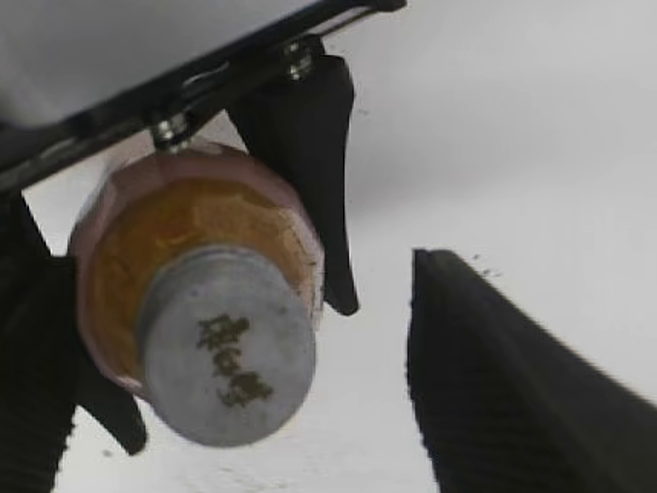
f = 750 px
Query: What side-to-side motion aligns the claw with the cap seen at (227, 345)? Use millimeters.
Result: Left 4 millimetres.
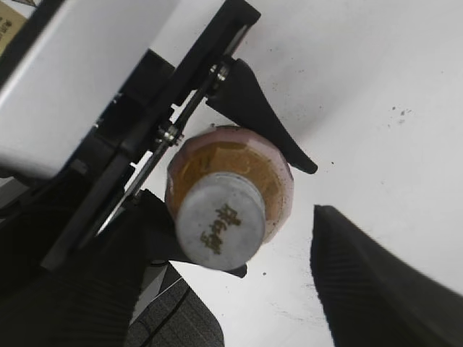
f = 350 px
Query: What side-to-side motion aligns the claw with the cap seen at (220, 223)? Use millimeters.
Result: Left 3 millimetres.
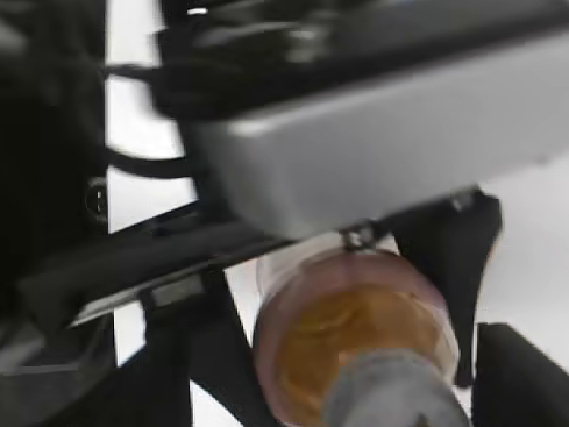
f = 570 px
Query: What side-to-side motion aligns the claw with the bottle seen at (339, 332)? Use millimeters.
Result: Right 1 millimetre.
